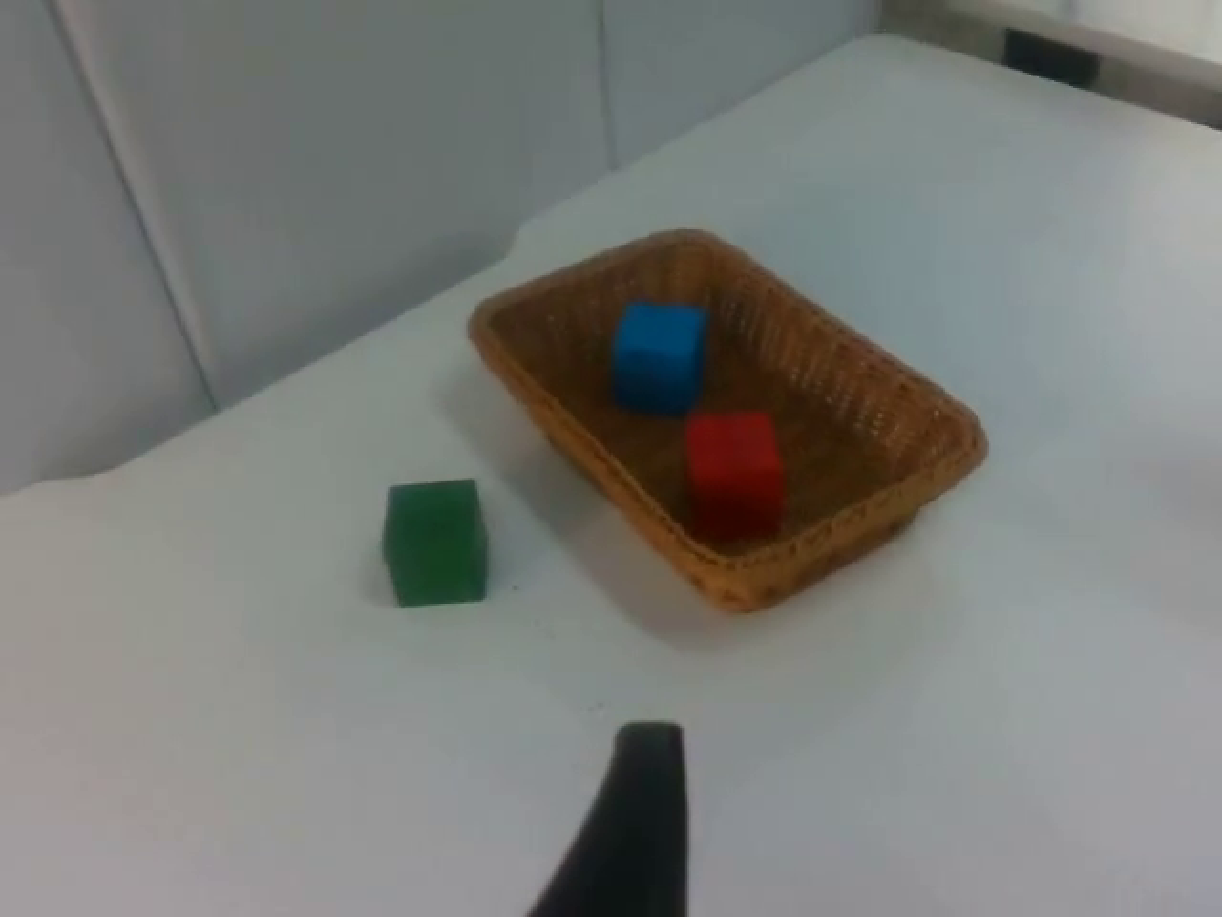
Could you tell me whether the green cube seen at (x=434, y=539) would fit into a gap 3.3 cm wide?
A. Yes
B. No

B

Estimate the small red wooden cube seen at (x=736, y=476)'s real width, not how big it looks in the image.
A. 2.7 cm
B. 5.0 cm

B

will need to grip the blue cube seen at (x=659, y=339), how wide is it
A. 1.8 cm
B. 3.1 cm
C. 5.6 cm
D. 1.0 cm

C

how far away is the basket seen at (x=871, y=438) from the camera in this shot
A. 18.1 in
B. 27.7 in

B

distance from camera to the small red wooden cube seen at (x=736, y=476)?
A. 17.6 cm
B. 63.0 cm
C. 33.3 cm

B

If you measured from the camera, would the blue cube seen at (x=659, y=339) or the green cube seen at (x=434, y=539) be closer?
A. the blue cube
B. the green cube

B

